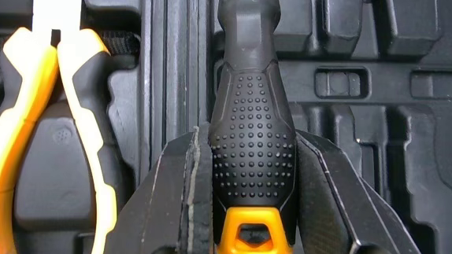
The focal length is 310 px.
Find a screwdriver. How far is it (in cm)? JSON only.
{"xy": [252, 130], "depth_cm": 7.9}
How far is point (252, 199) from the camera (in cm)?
7.6
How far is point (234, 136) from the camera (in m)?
0.080
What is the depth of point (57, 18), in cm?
11.8
